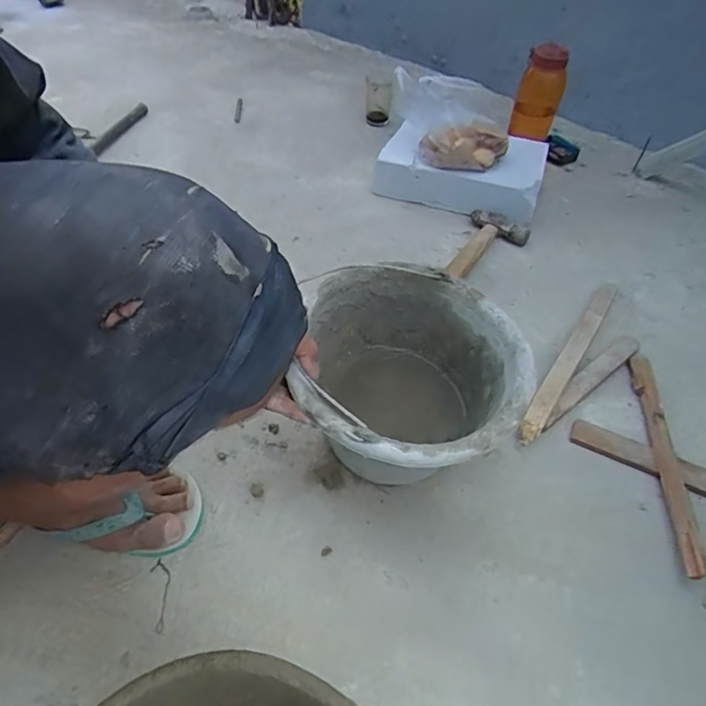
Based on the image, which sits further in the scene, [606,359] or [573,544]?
[606,359]

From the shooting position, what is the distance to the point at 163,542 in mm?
547

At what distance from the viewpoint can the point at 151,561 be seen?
0.551 m

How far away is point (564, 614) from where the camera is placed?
0.525 metres

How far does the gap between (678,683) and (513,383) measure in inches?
12.53

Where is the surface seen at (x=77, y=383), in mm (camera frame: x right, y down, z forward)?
(-114, 13, 216)

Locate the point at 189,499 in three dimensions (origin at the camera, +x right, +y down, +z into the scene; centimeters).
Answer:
(-18.1, 16.2, 58.0)

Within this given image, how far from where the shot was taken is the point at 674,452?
2.111ft

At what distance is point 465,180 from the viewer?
96.9 centimetres

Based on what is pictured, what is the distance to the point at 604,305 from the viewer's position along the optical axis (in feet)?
2.701

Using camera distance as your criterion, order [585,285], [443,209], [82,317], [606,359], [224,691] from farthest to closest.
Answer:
[443,209], [585,285], [606,359], [224,691], [82,317]

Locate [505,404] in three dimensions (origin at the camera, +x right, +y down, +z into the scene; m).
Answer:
(0.150, 0.050, 0.514)

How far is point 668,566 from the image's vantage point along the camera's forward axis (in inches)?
22.23

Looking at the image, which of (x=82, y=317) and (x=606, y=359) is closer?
(x=82, y=317)

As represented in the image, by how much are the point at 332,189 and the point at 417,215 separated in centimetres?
18.6

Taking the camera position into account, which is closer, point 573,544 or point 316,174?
point 573,544

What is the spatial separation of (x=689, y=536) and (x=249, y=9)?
6.998ft

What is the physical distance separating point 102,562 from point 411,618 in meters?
0.325

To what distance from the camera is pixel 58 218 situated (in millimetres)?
220

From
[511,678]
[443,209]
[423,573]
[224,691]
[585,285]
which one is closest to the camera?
[224,691]

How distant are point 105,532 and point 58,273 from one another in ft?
1.327

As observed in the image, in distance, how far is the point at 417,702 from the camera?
47.9 cm

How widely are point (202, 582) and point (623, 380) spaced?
0.607 metres
